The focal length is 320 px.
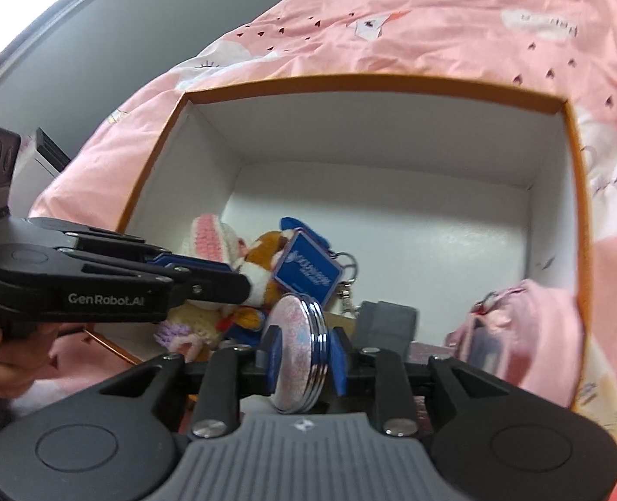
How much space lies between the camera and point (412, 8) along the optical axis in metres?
0.45

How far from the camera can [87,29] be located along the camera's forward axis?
0.84m

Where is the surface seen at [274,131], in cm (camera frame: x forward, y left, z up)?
(28.1, 3.1, 10.8)

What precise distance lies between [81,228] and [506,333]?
25.7 centimetres

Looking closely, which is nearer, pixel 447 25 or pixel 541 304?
pixel 541 304

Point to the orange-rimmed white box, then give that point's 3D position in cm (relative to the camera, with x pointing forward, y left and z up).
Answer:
[575, 147], at (13.2, -15.2, 6.0)

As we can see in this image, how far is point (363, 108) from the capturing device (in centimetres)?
22.2

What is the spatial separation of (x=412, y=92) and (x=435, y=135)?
0.156 ft

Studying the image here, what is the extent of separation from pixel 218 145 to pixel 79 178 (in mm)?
171

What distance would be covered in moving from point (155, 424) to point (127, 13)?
1522mm

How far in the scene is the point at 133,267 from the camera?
0.450 ft

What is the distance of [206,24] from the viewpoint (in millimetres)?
1202

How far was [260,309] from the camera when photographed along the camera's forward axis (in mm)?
220

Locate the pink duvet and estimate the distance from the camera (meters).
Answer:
[442,25], 0.374 meters

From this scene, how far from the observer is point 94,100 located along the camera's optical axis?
102.8cm

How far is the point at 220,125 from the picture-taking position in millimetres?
291

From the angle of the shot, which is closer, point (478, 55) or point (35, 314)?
point (35, 314)

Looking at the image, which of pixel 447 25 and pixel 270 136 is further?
pixel 447 25

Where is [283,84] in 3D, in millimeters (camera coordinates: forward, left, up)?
(217, 18, 122)
